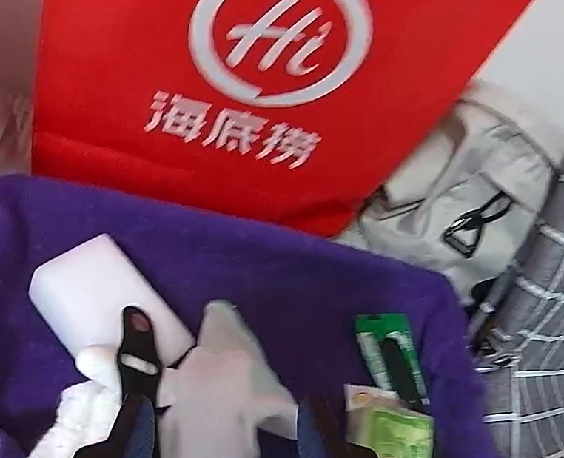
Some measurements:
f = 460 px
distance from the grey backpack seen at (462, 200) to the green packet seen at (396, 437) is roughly 0.187 meters
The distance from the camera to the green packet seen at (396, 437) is 0.246 meters.
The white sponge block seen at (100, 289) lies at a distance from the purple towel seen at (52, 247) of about 0.048 meters.
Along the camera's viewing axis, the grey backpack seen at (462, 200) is 0.338 meters out.
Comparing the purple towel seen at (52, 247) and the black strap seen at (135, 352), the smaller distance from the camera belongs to the black strap.
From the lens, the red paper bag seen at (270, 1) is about 0.190 meters away.
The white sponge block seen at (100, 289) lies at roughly 0.212 meters from the camera.
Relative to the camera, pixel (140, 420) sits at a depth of 0.096 meters.
